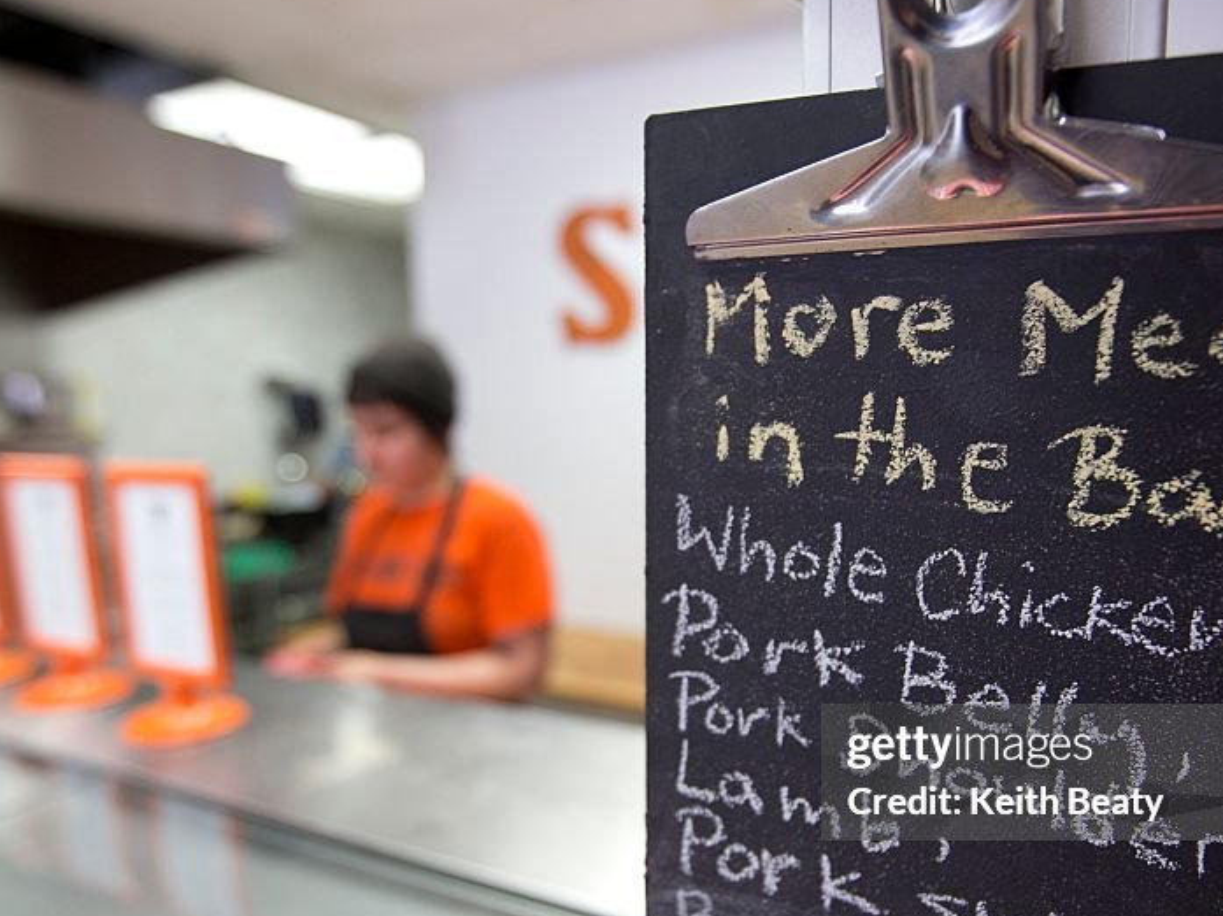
**Estimate the real-world distance between the orange t-shirt near (469, 565) and the person near (427, 555).**
9.1cm

**Please report the distance between the lens and the orange t-shirt.**
207.5cm

**Tell me the distance between the camera and pixel (732, 486).**
75.3cm

**i need the depth for the person**
209.2cm

**camera to pixel (1083, 471) longer than camera to pixel (725, 880)? (Y/N)**
N

**the depth at pixel (1123, 244)?**
66.5cm

